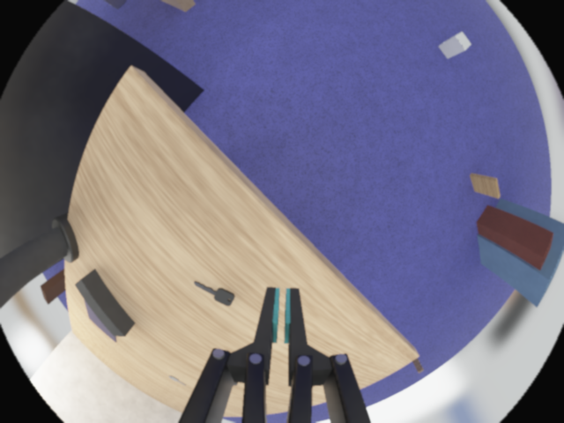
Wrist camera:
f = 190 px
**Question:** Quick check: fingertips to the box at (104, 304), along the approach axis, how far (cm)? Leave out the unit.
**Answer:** 3.5

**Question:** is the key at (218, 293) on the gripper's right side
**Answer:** no

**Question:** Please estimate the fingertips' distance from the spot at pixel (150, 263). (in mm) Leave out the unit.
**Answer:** 177

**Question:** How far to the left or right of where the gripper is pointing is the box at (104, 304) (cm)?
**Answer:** left by 29.4

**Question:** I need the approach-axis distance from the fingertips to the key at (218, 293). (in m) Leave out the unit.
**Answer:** 0.063

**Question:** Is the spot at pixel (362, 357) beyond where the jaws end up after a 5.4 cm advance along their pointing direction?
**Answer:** yes

